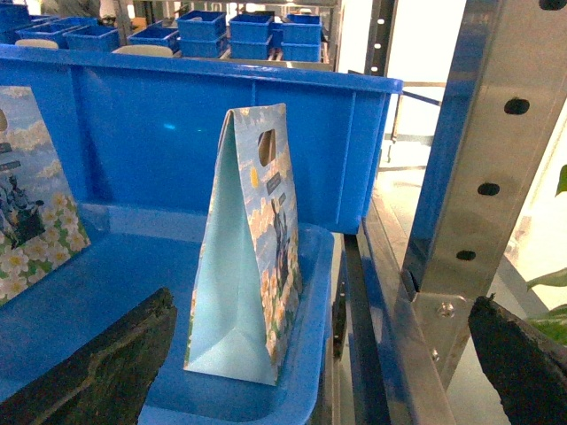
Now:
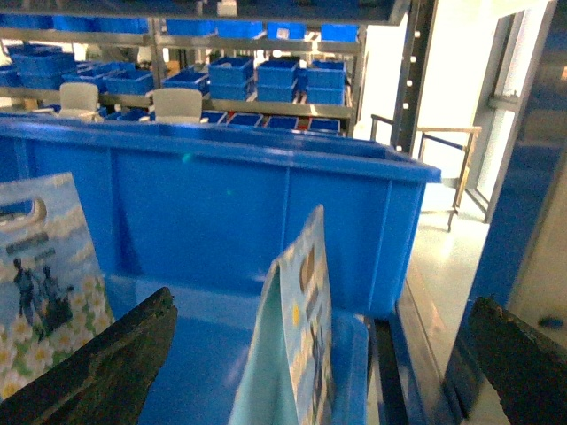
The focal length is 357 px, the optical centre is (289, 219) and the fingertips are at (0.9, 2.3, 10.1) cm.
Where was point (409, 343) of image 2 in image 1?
[373, 247]
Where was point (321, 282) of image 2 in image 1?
[284, 173]
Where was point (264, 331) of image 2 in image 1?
[223, 182]
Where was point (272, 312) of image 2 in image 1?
[229, 163]
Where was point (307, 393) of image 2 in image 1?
[269, 254]
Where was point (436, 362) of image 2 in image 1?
[396, 260]
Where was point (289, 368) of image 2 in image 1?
[247, 219]
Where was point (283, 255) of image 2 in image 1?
[237, 108]
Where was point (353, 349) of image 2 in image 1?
[319, 253]
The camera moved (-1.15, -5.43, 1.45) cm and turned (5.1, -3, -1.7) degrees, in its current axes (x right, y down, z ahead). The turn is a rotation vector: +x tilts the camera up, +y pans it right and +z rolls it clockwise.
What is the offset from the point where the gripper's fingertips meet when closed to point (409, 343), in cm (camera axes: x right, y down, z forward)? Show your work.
Same point in image 1: (373, 247)
Lens distortion: small
Corrected for the turn = (373, 247) rotated by (-5.1, 3, 1.7) degrees = (393, 283)
Parallax in y = 283 - 343 = -60 px
Pixels from centre = 283 - 219 = 64 px
Depth = (focal length · move down - pixels from centre · move ahead) / parallax = (357 · (-5.43) - 64 · 1.45) / (-60) = (-1938.51 - 92.8) / (-60) = -2031.31 / (-60) = 33.9 cm
Right of the camera = (x - centre x) · depth / focal length = (409 - 289) · 33.9 / 357 = 11.4 cm
Down from the camera = (y - centre y) · depth / focal length = (343 - 219) · 33.9 / 357 = 11.8 cm
From the fingertips = (right, down, depth) - fingertips = (11.4, 11.8, 33.9) - (0.9, 2.3, 10.1) = (10.5, 9.5, 23.8) cm
Between the fingers? no
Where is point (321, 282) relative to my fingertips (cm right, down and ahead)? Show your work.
Same point in image 1: (284, 173)
Lens distortion: small
Corrected for the turn = (284, 173) rotated by (-5.1, 3, 1.7) degrees = (304, 205)
Parallax in y = 205 - 282 = -77 px
Pixels from centre = 205 - 219 = -14 px
Depth = (focal length · move down - pixels from centre · move ahead) / parallax = (357 · (-5.43) - (-14) · 1.45) / (-77) = (-1938.51 - (-20.3)) / (-77) = -1918.21 / (-77) = 24.9 cm
Right of the camera = (x - centre x) · depth / focal length = (321 - 289) · 24.9 / 357 = 2.2 cm
Down from the camera = (y - centre y) · depth / focal length = (282 - 219) · 24.9 / 357 = 4.4 cm
From the fingertips = (right, down, depth) - fingertips = (2.2, 4.4, 24.9) - (0.9, 2.3, 10.1) = (1.3, 2.1, 14.8) cm
Between the fingers? no
